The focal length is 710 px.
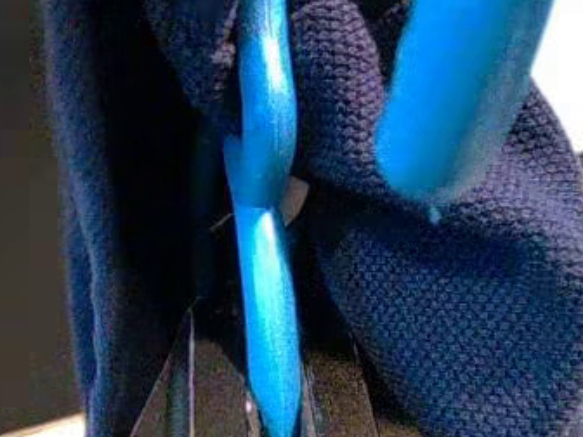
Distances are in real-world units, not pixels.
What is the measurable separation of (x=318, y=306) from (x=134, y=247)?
0.03 m

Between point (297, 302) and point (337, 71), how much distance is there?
0.03m

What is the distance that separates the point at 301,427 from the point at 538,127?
0.05 meters

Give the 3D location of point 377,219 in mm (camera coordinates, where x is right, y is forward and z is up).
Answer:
(10, 88, 0)

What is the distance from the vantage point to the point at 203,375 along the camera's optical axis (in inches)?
3.06

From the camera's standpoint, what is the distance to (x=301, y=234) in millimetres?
89

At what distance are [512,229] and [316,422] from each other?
3.1cm

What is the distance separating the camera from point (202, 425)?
0.237 ft

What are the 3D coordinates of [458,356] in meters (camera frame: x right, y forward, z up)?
(0.018, 0.081, -0.015)

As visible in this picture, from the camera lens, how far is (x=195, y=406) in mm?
74

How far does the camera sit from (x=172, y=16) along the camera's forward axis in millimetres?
79

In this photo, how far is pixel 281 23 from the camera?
82 mm

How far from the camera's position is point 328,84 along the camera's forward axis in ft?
0.27

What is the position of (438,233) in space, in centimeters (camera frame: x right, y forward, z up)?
(1.7, 8.7, -0.2)

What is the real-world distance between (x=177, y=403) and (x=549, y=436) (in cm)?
4.1

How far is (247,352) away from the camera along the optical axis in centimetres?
8.0

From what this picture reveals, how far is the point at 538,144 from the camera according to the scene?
0.297 ft
